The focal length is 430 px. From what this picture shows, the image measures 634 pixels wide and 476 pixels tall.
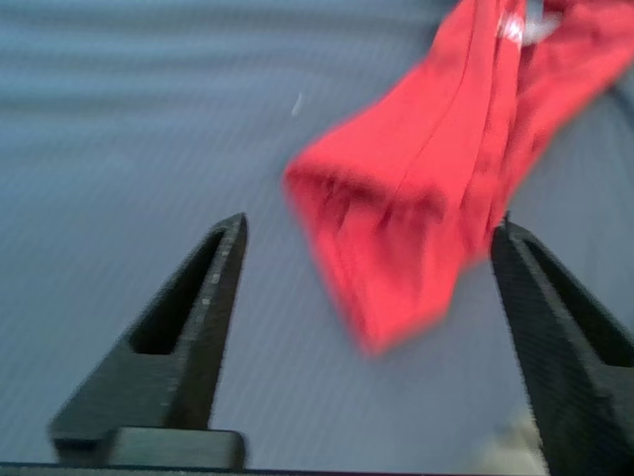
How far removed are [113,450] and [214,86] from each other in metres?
0.327

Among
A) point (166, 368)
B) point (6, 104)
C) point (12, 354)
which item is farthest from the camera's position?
point (6, 104)

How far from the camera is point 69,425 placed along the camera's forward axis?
6.5cm

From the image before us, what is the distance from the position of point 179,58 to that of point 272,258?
0.187 m

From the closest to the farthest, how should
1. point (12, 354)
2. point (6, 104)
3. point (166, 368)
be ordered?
point (166, 368) < point (12, 354) < point (6, 104)

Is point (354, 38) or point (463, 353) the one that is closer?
point (463, 353)

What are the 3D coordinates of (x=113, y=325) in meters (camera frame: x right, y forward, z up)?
(-0.127, 0.271, -0.055)

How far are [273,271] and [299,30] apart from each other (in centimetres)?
21.7

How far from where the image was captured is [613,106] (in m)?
0.381

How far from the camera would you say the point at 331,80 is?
1.170ft

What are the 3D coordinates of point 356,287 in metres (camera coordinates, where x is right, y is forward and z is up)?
(0.027, 0.281, -0.032)

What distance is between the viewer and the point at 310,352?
0.913ft

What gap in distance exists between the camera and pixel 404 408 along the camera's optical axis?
274 mm

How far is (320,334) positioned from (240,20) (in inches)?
10.78

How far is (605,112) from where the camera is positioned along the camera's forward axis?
0.377 metres

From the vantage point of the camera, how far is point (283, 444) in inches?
10.08

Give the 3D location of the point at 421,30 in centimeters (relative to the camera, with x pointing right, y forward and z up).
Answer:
(9.5, 38.7, 18.9)

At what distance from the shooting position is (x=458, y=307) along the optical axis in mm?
301

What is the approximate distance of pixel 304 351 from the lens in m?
0.278

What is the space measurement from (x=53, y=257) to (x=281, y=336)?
0.516 ft

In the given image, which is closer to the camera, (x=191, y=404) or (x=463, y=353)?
(x=191, y=404)

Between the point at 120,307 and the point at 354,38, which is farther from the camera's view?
the point at 354,38

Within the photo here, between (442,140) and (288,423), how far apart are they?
21.8 centimetres
